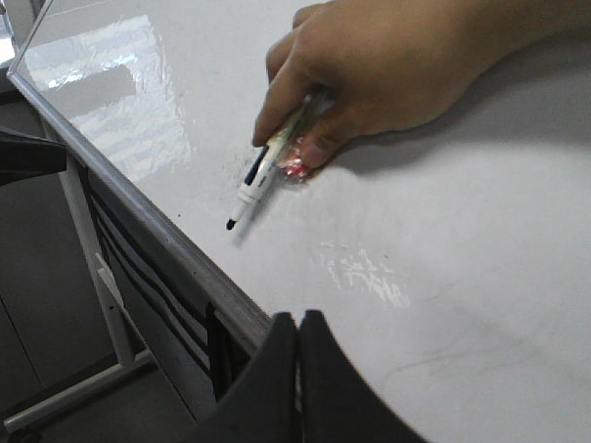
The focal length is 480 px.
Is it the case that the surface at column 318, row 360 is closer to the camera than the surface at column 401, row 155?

Yes

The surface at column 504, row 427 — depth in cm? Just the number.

20.1

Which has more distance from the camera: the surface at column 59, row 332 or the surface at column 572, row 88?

surface at column 59, row 332

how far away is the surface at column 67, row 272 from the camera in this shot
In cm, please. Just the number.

109.1

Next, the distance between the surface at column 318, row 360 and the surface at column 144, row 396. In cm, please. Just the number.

131.9

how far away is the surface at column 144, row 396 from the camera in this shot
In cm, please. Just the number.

127.4

